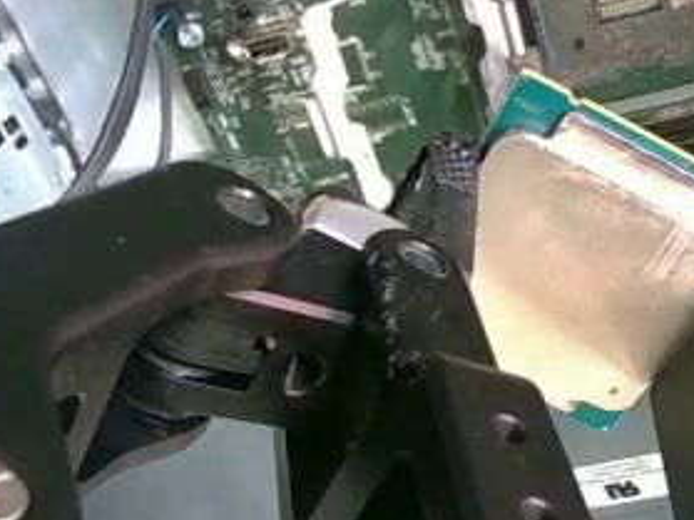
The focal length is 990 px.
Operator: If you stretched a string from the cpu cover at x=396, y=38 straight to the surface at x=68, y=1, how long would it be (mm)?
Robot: About 109 millimeters.
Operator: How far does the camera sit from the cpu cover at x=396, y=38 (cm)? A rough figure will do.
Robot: 31 centimeters or so.
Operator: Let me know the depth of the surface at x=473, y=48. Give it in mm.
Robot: About 312 millimeters from the camera.
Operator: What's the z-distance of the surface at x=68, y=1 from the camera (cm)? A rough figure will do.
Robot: Its depth is about 34 centimeters.
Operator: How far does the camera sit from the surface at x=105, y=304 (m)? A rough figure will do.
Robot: Approximately 0.09 meters.
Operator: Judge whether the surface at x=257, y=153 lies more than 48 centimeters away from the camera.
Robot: no
